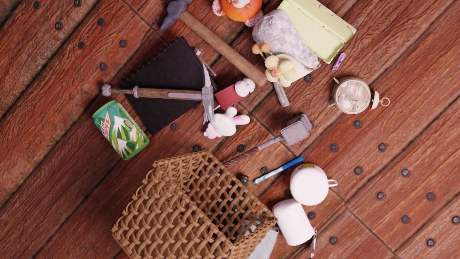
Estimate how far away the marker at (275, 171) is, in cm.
110.3
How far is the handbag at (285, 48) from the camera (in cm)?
101.7
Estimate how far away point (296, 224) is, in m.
1.03
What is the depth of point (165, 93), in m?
1.07
